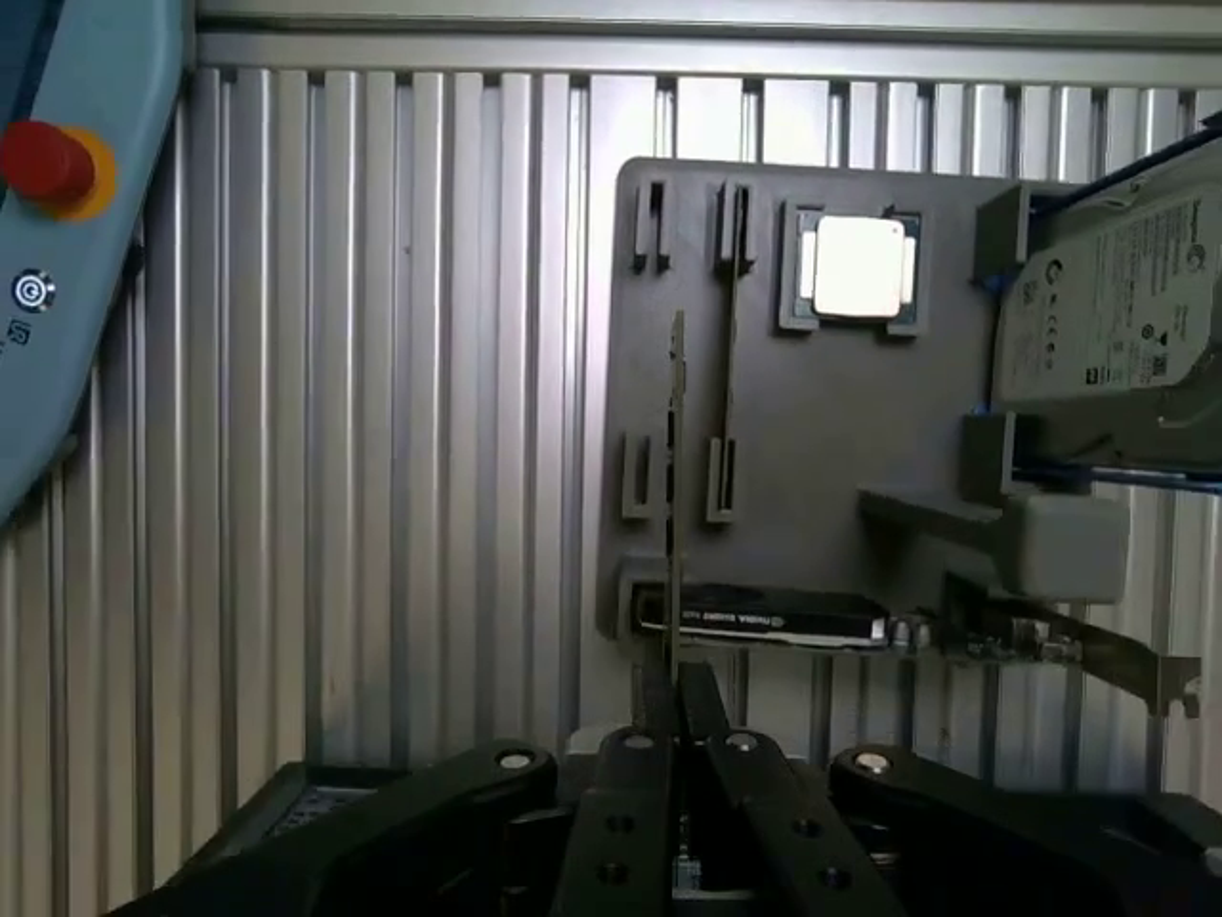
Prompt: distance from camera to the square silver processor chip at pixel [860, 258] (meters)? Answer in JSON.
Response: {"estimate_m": 0.324}

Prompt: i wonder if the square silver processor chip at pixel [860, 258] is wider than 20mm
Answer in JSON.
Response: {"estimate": true}

